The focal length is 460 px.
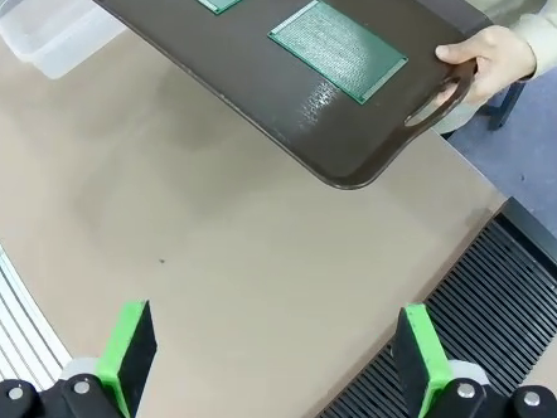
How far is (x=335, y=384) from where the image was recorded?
1.776 feet

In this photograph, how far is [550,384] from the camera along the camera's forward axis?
20.46 inches

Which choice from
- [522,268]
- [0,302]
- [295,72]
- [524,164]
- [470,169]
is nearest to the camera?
[295,72]

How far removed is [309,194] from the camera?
0.614m

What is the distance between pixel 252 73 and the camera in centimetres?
41.1

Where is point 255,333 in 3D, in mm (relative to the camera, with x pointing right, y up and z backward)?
(-29, -159, -563)

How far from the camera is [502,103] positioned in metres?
1.446

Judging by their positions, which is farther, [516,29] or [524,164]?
[524,164]

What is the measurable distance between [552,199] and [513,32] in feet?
4.454

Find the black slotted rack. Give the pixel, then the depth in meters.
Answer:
[456,339], 0.531 meters

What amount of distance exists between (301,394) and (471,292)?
0.838 ft

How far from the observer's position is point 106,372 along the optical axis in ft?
0.330

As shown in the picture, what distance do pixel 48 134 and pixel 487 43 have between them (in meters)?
0.635

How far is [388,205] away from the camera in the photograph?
606 mm

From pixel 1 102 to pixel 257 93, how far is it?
54.8cm

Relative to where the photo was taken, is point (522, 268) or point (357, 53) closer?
point (357, 53)

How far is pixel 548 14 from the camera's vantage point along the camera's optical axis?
421 mm

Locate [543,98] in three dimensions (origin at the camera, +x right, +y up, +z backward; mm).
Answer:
(1110, 446, -1620)
